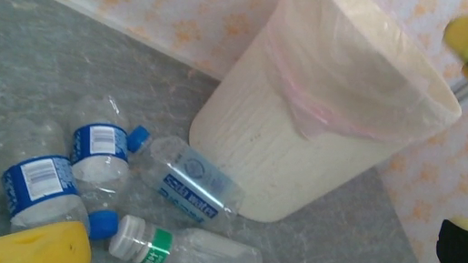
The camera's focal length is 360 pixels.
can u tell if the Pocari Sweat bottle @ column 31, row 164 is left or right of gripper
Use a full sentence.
Relative to the end effector, the Pocari Sweat bottle @ column 31, row 164 falls on the left.
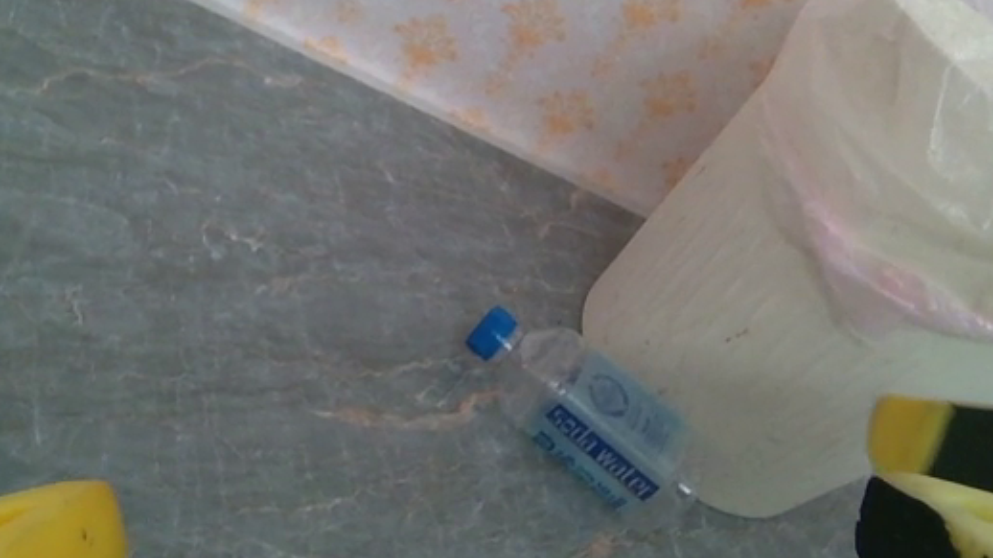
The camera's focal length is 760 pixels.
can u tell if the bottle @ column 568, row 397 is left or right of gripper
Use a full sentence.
Relative to the end effector, the bottle @ column 568, row 397 falls on the right.
